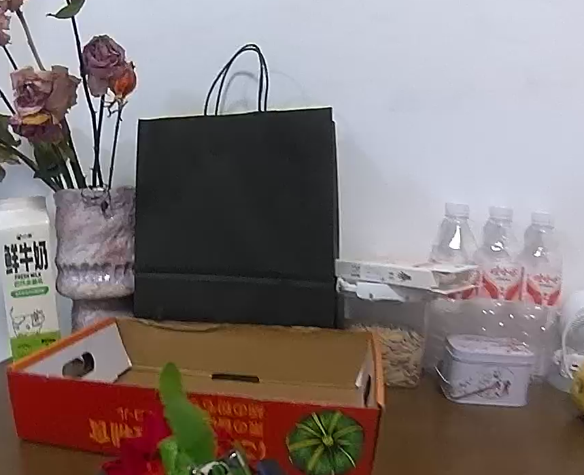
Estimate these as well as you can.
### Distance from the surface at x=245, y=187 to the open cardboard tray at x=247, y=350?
191 millimeters

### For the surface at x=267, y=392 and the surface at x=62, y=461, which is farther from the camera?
the surface at x=267, y=392

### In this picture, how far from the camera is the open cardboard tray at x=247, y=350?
580 millimeters

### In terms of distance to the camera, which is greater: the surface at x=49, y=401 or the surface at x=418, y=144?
the surface at x=418, y=144

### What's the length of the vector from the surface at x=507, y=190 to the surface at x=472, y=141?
79 millimeters

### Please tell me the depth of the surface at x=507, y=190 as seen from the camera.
648 millimeters

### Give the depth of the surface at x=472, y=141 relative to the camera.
652 millimeters

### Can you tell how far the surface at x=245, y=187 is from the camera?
588 millimeters

